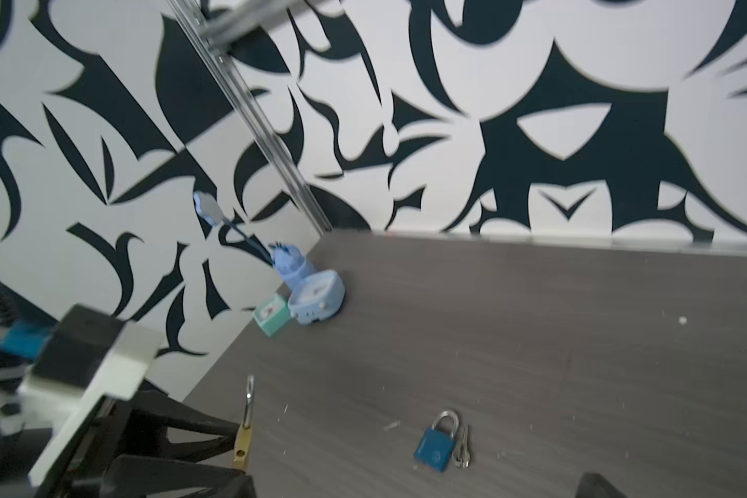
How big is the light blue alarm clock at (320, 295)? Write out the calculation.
True size ≈ 10.1 cm
Edges: (288, 304), (344, 290)
Size in the image = √((344 − 288)² + (304 − 290)²) = 58 px
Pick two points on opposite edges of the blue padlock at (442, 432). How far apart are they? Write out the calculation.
True size ≈ 6.5 cm
Edges: (427, 464), (454, 411)
Size in the image = √((454 − 427)² + (464 − 411)²) = 59 px
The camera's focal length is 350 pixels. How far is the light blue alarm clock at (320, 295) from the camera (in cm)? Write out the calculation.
Distance from the camera = focal length × true size / size in the image = 350 × 10.1 / 58 = 60.9 cm
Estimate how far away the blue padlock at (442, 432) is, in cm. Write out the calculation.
Distance from the camera = focal length × true size / size in the image = 350 × 6.5 / 59 = 38.6 cm
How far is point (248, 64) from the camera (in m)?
0.669
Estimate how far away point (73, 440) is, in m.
0.205
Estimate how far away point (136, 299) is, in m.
0.624
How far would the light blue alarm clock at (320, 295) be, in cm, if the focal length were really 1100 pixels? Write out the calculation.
Distance from the camera = focal length × true size / size in the image = 1100 × 10.1 / 58 = 191.6 cm
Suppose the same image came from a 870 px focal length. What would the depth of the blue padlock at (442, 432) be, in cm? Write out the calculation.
Distance from the camera = focal length × true size / size in the image = 870 × 6.5 / 59 = 95.8 cm
